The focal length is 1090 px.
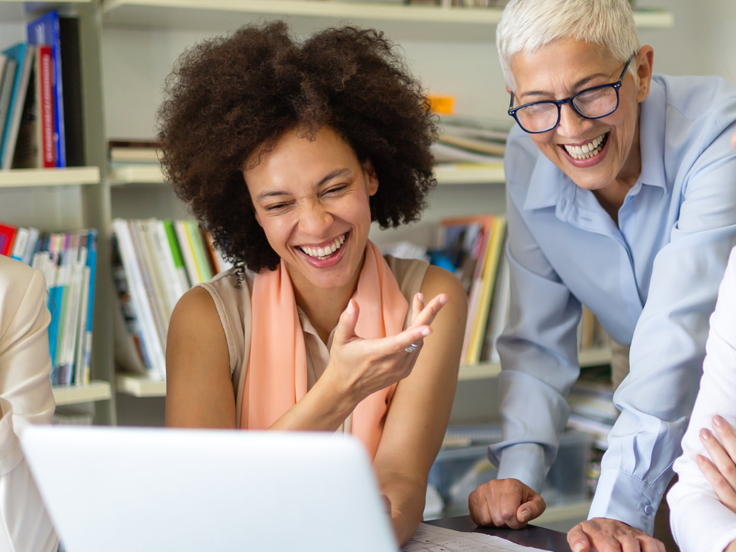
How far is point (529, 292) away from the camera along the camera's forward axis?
2.11 metres

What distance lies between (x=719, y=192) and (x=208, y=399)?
91cm

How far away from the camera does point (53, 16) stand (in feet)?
8.04

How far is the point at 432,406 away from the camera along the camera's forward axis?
1.75m

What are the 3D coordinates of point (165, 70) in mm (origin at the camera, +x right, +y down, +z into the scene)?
(-516, -521, 2784)

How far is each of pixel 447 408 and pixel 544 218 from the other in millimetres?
488

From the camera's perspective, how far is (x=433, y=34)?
2987 millimetres

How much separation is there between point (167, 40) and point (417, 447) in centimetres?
152

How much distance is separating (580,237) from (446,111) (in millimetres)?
997

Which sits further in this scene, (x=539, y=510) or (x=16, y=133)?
(x=16, y=133)

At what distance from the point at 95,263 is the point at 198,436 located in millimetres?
1792

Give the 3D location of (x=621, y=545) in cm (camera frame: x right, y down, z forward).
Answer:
(31, 32, 130)

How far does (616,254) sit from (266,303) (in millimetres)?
661

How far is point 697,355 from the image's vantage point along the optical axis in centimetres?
168

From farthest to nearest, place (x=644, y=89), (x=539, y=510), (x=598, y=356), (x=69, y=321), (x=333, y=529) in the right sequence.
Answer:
(x=598, y=356)
(x=69, y=321)
(x=644, y=89)
(x=539, y=510)
(x=333, y=529)

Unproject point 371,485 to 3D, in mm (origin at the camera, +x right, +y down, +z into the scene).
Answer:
(2, 137, 706)

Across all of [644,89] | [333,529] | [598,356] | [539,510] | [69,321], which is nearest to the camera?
[333,529]

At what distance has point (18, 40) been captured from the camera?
2.66m

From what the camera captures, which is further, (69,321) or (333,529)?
(69,321)

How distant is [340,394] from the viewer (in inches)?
61.9

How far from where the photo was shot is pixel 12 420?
1.43 metres

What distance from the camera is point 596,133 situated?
1.80 m

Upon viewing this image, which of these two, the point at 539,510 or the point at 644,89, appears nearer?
the point at 539,510
